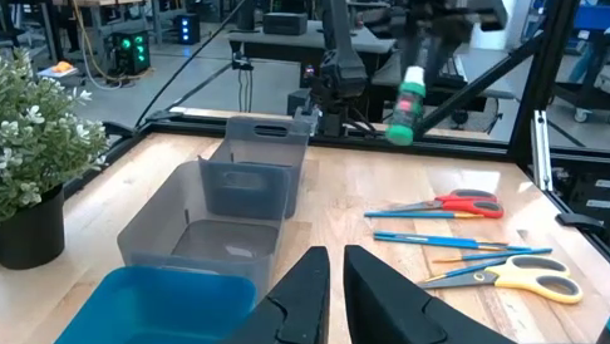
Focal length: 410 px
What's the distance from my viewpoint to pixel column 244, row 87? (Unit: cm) roughly 132.8 centimetres
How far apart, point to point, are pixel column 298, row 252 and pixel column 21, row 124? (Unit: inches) roughly 12.1 inches
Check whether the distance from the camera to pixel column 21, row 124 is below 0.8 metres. yes
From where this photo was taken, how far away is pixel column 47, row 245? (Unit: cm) roughly 42.8 centimetres
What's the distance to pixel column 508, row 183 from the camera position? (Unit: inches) roughly 27.4 inches
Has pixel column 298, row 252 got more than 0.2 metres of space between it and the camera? yes
